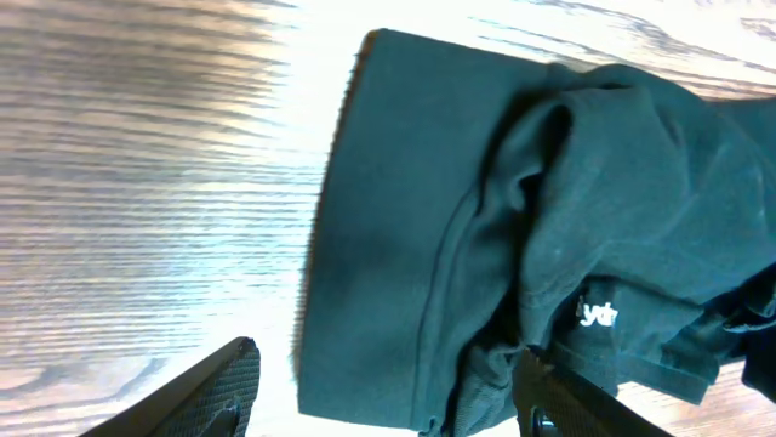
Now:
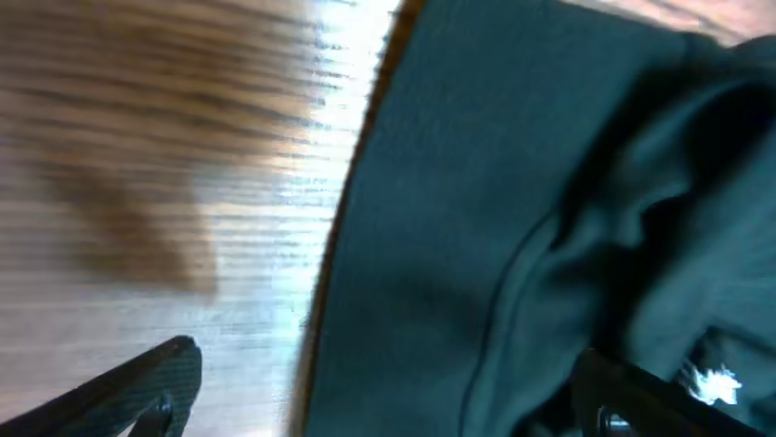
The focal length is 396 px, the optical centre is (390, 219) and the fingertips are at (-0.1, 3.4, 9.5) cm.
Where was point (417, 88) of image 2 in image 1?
[373, 103]
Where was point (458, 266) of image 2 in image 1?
[411, 228]
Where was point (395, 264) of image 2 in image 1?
[365, 226]
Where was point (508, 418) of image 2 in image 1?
[454, 340]
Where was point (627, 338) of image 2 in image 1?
[521, 275]
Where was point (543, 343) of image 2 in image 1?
[475, 285]
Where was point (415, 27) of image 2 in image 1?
[367, 62]
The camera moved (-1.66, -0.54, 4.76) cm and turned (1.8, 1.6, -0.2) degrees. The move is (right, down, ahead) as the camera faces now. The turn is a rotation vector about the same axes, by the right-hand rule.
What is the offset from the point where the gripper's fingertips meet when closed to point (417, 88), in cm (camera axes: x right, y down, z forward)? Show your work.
In image 1: (373, 103)
Lens distortion: small
With the camera's turn undone = (373, 103) rotated by (-1.8, -1.6, 0.2) degrees = (362, 116)
Shift in x = 362 - 417 = -55 px
Pixels from centre = 362 - 390 = -28 px
Depth = (focal length * move right - pixels from centre * move ahead) / shift = (396 * (-1.66) - (-28) * 4.76) / (-55) = (-657.36 - (-133.28)) / (-55) = -524.08 / (-55) = 9.5 cm
Right of the camera = (x - centre x) * depth / focal length = (417 - 390) * 9.5 / 396 = 0.6 cm
Down from the camera = (y - centre y) * depth / focal length = (88 - 219) * 9.5 / 396 = -3.1 cm
From the fingertips = (right, down, depth) - fingertips = (0.6, -3.1, 9.5) - (-0.1, 3.4, 9.5) = (0.7, -6.5, 0.0) cm
Would closing now pinch that exact spot? no
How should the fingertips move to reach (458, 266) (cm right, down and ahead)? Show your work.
In image 1: (411, 228)
Lens distortion: small
With the camera's turn undone = (411, 228) rotated by (-1.8, -1.6, 0.2) degrees = (400, 240)
Shift in x = 400 - 458 = -58 px
Pixels from centre = 400 - 390 = 10 px
Depth = (focal length * move right - pixels from centre * move ahead) / shift = (396 * (-1.66) - 10 * 4.76) / (-58) = (-657.36 - 47.6) / (-58) = -704.96 / (-58) = 12.2 cm
Right of the camera = (x - centre x) * depth / focal length = (458 - 390) * 12.2 / 396 = 2.1 cm
Down from the camera = (y - centre y) * depth / focal length = (266 - 219) * 12.2 / 396 = 1.4 cm
From the fingertips = (right, down, depth) - fingertips = (2.1, 1.4, 12.2) - (-0.1, 3.4, 9.5) = (2.2, -2.0, 2.7) cm
Would closing now pinch that exact spot? no
